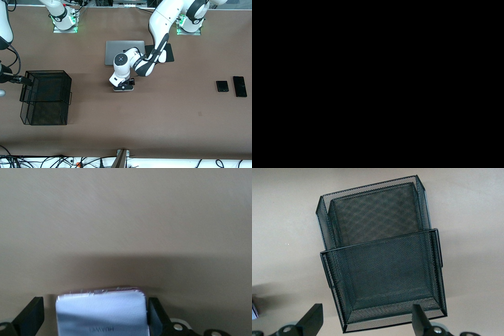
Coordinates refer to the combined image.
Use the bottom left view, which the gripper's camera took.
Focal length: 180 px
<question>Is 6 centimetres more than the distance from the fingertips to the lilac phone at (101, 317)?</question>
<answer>yes</answer>
